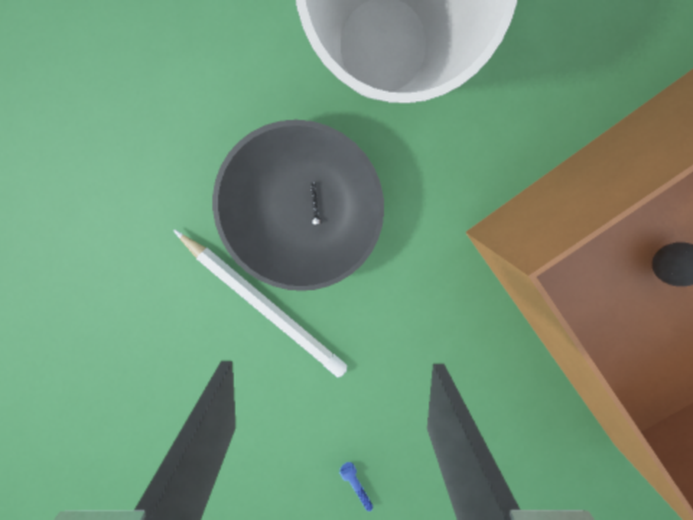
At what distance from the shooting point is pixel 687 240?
0.236m

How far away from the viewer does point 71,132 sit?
0.221 meters

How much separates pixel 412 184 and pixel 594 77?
115 mm

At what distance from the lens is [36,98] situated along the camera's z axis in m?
0.216

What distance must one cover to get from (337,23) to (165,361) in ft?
0.757

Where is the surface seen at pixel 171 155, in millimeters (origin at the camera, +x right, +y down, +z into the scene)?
(-102, -61, 225)

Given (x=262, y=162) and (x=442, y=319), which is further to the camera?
(x=442, y=319)

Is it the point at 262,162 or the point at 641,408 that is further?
the point at 641,408

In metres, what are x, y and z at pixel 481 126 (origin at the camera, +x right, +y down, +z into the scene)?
(0.077, -0.076, 0.221)

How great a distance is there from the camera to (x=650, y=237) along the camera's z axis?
23.6 cm

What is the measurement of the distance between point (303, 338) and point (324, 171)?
0.346 feet

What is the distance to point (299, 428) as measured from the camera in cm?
27.7

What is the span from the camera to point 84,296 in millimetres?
249

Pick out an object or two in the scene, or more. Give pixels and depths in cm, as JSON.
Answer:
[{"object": "cup", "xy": [404, 42], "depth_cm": 20.5}, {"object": "ball", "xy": [680, 265], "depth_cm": 21.6}, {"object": "bolt", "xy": [315, 205], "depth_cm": 22.5}, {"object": "pencil", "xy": [264, 305], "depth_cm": 24.1}, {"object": "bowl", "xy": [283, 208], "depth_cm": 22.9}]

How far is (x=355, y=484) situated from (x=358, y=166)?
0.740 feet

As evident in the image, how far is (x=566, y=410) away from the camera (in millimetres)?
274

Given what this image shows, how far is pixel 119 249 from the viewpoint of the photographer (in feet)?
0.788
